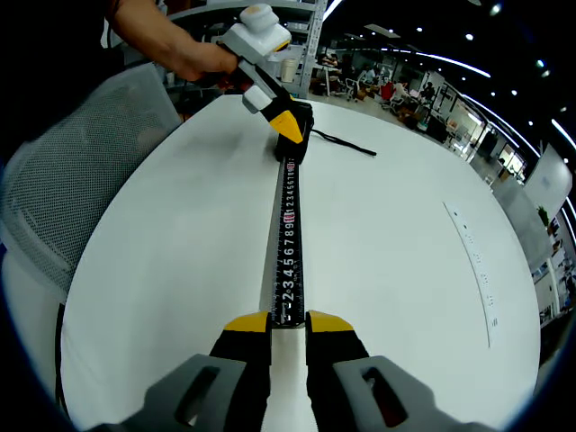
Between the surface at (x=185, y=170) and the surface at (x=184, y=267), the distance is 162 mm.
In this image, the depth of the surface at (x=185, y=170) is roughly 254 mm.
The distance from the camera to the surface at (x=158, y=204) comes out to 207 mm.
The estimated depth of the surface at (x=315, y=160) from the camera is 312 mm.
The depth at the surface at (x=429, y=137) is 3454 mm.
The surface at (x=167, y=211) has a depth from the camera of 203 mm.
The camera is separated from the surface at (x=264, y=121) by 393 mm.
